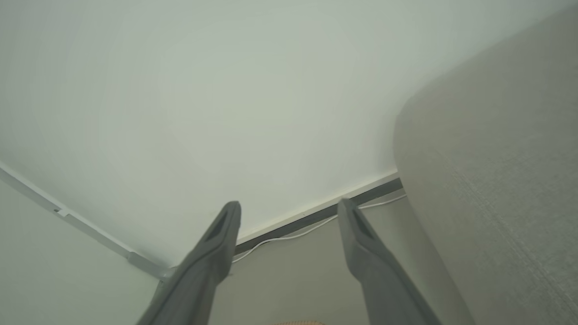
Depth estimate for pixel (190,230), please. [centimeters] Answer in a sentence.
In camera coordinates, pixel (190,230) has a depth of 84.4 centimeters.
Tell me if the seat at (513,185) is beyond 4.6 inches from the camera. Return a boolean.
true
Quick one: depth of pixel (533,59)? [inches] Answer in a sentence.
Pixel (533,59) is at a depth of 11.5 inches.
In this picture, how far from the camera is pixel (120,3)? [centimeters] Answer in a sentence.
The distance from the camera to pixel (120,3) is 47.6 centimeters.
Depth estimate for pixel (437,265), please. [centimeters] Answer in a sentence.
Looking through the camera, pixel (437,265) is about 52.1 centimeters away.
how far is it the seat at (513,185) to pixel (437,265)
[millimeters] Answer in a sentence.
The Euclidean distance from the seat at (513,185) to pixel (437,265) measures 390 millimeters.
